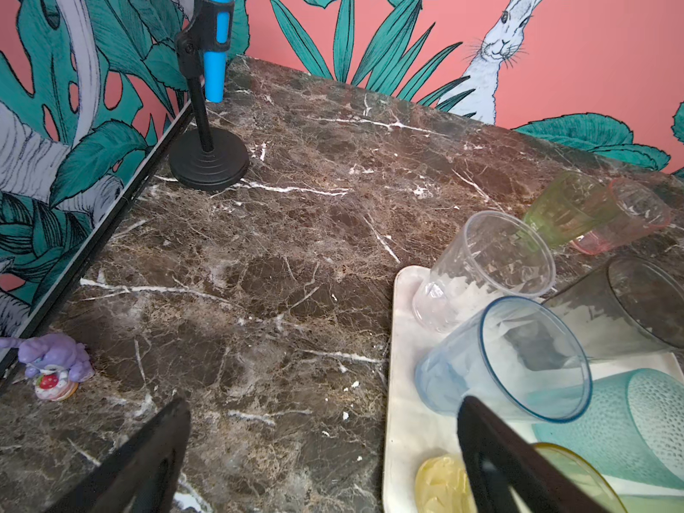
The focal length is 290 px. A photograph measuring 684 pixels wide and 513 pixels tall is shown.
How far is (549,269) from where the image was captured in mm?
268

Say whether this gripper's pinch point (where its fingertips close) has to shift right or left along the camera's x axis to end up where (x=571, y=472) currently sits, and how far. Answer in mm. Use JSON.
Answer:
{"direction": "right", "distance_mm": 148}

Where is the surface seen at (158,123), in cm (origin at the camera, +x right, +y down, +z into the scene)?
(-31.8, -21.5, 47.1)

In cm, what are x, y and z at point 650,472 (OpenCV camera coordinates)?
(22.8, 15.0, 23.9)

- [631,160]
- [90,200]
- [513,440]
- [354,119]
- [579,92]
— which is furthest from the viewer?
[631,160]

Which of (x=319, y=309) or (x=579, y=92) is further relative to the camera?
(x=579, y=92)

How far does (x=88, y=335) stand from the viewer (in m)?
0.282

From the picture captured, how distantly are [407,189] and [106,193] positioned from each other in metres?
0.459

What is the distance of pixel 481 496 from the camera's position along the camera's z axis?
88 mm

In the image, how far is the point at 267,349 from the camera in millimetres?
317

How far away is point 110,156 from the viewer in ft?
1.240

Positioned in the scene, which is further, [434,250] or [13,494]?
[434,250]

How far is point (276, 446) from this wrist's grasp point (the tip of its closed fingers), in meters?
0.227

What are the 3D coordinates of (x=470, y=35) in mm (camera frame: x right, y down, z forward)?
(229, -373, 528)

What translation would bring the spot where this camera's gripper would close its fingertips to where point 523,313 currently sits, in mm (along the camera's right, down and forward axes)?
(155, -5, 154)

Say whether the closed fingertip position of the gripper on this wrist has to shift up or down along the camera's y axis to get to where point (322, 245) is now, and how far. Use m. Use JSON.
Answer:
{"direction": "up", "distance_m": 0.063}

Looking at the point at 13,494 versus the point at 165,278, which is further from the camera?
the point at 165,278

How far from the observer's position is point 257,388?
0.297 metres

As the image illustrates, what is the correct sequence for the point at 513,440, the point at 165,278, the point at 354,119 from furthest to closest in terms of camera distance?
the point at 354,119 → the point at 165,278 → the point at 513,440

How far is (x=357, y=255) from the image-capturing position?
0.403m

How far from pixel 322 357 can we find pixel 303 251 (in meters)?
0.131

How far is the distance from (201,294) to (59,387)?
13.9cm

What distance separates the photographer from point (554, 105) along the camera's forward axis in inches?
23.98

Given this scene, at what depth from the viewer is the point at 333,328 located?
0.345 metres

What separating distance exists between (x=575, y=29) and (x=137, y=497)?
751mm

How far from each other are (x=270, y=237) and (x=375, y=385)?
0.704ft

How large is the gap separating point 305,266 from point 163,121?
37.3 cm
